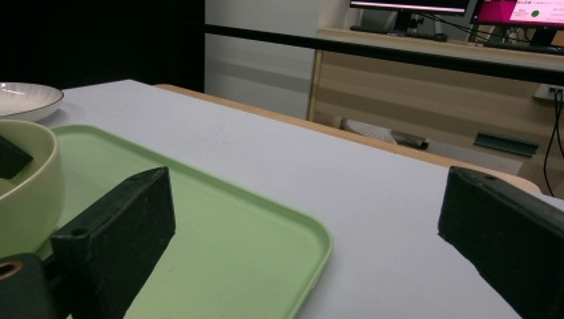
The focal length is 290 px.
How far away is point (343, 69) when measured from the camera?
137.5 centimetres

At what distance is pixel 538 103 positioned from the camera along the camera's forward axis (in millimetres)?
1055

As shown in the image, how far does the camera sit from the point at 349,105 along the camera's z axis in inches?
56.53

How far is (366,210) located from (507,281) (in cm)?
21.4

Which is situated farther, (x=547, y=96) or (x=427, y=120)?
(x=427, y=120)

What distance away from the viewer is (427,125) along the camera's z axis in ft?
4.23

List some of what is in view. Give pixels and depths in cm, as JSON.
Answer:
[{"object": "bowl", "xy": [23, 185], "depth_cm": 14.8}, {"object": "plate", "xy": [25, 96], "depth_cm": 45.9}, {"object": "tray", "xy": [220, 233], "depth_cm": 23.6}]

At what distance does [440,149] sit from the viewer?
181.6 centimetres

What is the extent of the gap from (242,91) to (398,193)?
4.873ft

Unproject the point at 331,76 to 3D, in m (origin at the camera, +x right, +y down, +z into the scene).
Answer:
(0.247, -0.406, 1.419)

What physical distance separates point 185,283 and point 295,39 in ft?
3.69

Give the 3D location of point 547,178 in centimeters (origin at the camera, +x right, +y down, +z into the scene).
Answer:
(104.6, 7.7, 113.0)

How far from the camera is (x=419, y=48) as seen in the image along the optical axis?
1.19 meters

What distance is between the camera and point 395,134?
1.90 meters

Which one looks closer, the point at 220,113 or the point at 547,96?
the point at 220,113

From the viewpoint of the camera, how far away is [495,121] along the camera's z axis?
114.7 centimetres

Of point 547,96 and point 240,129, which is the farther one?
point 547,96

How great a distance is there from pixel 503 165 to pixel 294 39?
4.659ft
